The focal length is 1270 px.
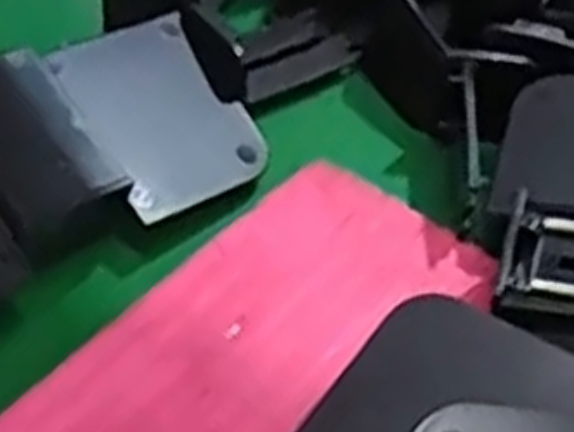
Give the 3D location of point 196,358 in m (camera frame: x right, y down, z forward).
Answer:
(-0.026, 0.041, 0.368)

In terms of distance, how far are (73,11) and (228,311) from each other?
200 millimetres

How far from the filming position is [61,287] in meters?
0.392

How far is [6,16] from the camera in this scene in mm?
504

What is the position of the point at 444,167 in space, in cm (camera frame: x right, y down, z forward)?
(5.4, -1.7, 43.6)

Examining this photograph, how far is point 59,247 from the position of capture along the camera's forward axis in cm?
39.2

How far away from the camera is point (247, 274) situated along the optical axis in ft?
1.279

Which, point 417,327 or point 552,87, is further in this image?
point 552,87

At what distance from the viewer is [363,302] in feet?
1.260

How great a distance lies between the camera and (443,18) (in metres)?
0.454

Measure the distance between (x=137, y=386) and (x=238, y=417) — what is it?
1.18 inches

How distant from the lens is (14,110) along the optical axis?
1.276 feet

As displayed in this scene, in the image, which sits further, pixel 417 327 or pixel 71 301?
pixel 71 301

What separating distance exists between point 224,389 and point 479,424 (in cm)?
13.5

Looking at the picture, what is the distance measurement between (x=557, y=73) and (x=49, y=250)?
175mm

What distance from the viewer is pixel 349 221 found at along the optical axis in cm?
40.9

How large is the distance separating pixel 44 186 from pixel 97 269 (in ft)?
0.118

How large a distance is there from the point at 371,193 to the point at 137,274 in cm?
8.1

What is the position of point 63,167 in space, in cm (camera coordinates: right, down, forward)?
(-6.7, -1.5, 38.0)

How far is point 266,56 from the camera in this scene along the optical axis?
45.6 cm
